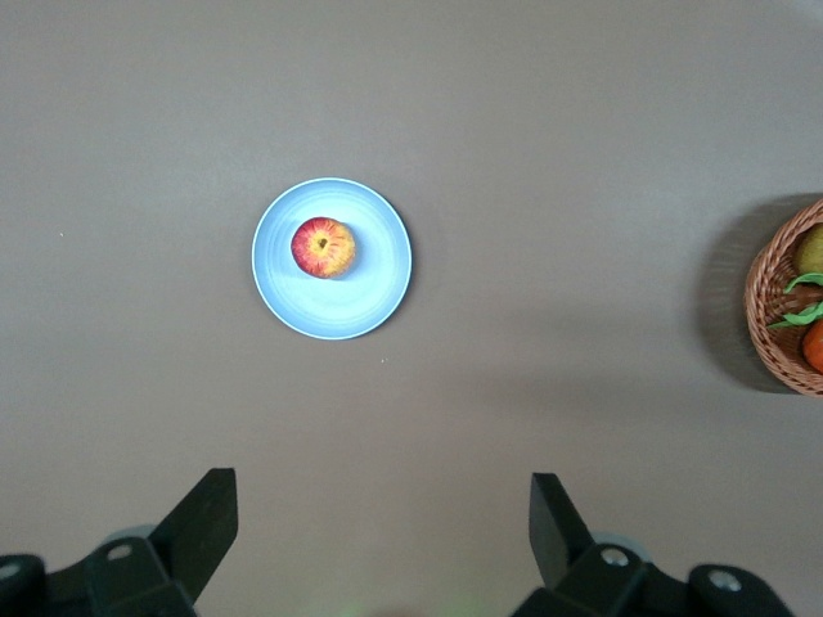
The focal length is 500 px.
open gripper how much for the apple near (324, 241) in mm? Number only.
72
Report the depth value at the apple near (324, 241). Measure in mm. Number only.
573
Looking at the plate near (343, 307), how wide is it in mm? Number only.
198
